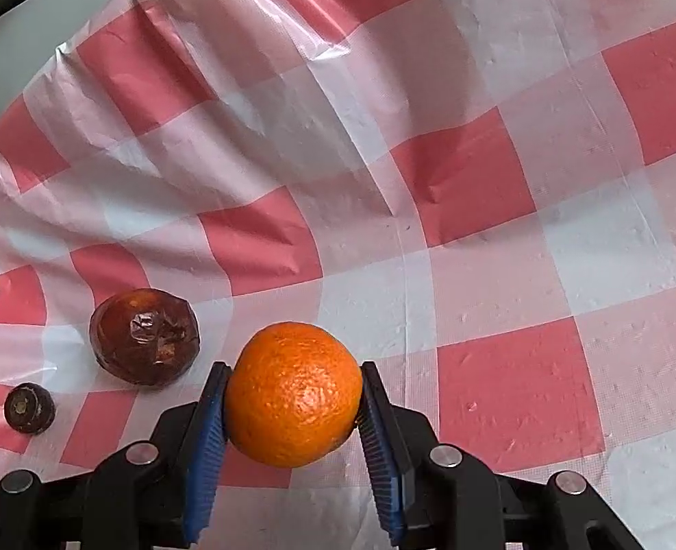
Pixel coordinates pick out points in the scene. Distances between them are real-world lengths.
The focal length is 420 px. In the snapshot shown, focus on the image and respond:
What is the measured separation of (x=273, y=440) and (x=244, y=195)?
0.136m

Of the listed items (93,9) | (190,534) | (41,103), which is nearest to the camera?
(190,534)

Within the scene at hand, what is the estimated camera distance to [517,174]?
0.170 metres

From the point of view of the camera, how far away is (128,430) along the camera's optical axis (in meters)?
0.201

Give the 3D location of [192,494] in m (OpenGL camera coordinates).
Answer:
(-0.026, -0.041, -0.069)

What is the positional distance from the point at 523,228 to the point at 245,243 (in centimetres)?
14.1

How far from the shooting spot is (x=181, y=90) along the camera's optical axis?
0.162m

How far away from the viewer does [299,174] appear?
0.193m

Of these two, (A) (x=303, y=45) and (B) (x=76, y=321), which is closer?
(A) (x=303, y=45)

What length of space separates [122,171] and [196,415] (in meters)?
0.157

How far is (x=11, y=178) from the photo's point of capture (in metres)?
0.206

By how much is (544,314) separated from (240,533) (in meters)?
0.143

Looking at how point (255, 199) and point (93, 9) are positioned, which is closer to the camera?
point (255, 199)

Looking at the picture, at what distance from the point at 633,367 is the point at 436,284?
9.4 cm

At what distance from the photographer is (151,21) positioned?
0.450 feet

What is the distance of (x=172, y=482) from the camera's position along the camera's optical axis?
0.070 m

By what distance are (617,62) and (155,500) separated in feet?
0.679

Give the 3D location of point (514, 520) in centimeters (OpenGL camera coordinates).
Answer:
(3.5, -4.7, -6.7)

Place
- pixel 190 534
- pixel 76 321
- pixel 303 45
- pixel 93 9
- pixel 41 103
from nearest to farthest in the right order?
1. pixel 190 534
2. pixel 303 45
3. pixel 41 103
4. pixel 76 321
5. pixel 93 9

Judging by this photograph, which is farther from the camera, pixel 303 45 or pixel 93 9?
pixel 93 9

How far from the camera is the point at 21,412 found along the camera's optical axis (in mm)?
224

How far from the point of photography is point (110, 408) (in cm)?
22.0

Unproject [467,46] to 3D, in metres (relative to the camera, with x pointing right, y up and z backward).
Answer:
(0.051, 0.085, -0.138)
